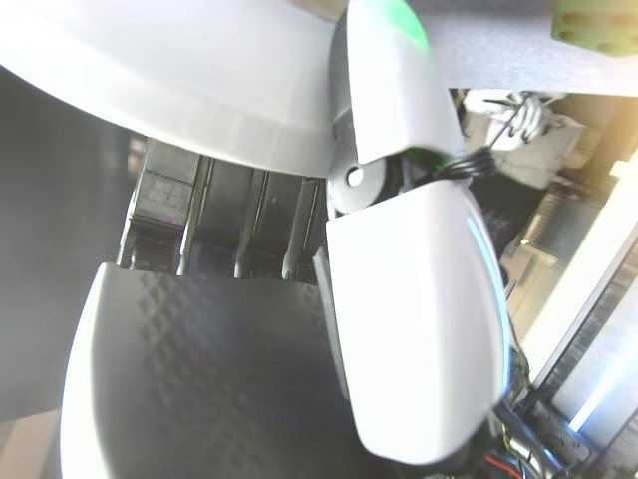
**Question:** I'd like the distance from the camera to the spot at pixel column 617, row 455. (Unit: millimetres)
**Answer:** From the lens, the spot at pixel column 617, row 455 is about 364 mm away.

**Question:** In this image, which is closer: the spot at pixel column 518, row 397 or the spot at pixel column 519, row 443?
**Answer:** Between the spot at pixel column 518, row 397 and the spot at pixel column 519, row 443, the lens is nearest to the spot at pixel column 519, row 443.

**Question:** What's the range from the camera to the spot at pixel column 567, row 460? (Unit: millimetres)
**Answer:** The z-distance from the camera to the spot at pixel column 567, row 460 is 380 mm.

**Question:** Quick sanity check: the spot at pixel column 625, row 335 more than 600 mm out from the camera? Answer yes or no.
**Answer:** no

